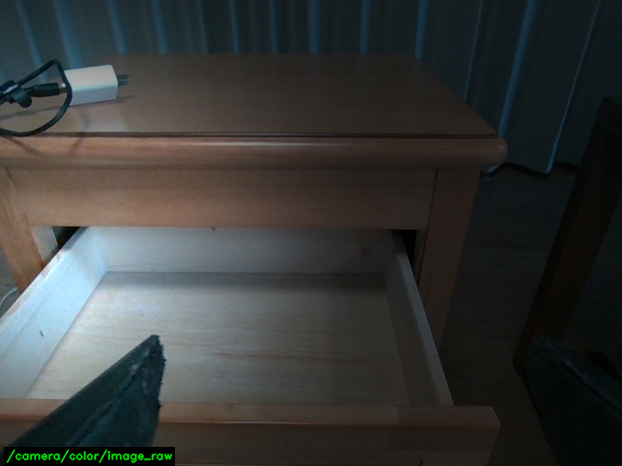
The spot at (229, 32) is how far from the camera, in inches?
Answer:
52.0 inches
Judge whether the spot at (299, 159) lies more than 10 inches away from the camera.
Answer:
yes
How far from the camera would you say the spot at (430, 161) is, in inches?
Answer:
14.8 inches
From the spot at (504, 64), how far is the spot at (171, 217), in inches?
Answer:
52.3 inches
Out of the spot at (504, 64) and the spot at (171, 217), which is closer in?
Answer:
the spot at (171, 217)
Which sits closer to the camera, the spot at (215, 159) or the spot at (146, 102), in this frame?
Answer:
the spot at (215, 159)
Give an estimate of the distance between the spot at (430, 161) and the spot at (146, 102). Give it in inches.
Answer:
11.2 inches
